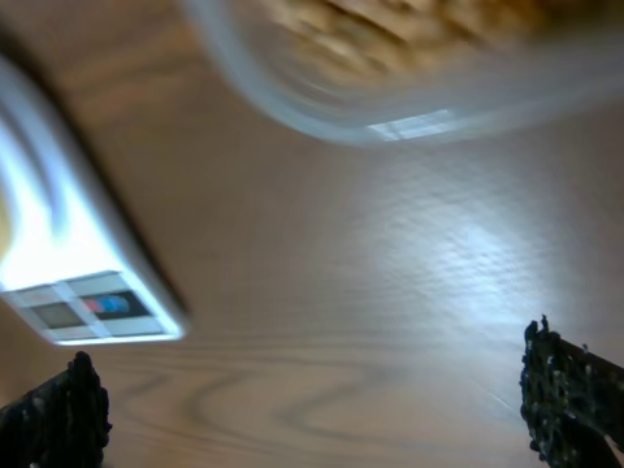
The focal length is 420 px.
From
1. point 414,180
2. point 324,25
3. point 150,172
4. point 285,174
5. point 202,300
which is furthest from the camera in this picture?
point 202,300

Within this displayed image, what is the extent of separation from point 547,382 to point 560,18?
0.244 feet

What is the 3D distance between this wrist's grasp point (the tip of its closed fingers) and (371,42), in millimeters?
84

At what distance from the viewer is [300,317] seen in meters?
0.24

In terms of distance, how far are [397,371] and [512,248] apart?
0.10 m

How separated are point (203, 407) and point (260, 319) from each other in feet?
0.42

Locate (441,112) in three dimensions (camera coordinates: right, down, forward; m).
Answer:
(0.029, -0.027, 0.095)

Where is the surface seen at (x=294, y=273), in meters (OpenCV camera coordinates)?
(-0.010, 0.021, 0.228)

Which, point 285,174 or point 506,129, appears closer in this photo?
point 506,129

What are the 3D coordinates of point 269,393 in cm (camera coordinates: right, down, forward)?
(-2.9, 11.0, 29.0)

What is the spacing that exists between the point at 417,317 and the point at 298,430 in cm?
14.5

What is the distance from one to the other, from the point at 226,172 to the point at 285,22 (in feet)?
0.37

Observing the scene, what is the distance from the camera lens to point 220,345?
11.20 inches

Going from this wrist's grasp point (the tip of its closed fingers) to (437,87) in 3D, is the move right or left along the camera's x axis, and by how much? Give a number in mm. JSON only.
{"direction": "right", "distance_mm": 32}

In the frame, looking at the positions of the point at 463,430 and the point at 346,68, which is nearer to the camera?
the point at 346,68

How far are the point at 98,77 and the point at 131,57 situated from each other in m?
0.03

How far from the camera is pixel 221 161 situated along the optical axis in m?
0.21

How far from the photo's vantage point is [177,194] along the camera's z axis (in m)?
0.23

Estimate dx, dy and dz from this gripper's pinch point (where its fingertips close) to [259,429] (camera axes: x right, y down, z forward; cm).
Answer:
(-3.6, 11.4, 22.3)

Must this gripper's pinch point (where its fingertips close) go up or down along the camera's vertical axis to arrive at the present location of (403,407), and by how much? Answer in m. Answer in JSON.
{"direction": "down", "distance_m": 0.066}

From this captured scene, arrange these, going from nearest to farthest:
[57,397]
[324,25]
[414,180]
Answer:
[57,397] → [324,25] → [414,180]

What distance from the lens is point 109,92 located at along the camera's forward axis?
0.702 feet

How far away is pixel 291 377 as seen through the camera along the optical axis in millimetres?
272

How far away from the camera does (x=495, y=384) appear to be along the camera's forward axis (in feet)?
0.70

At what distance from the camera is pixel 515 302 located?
7.39 inches

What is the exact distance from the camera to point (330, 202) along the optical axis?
0.20 meters

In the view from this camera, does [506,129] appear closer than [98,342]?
Yes
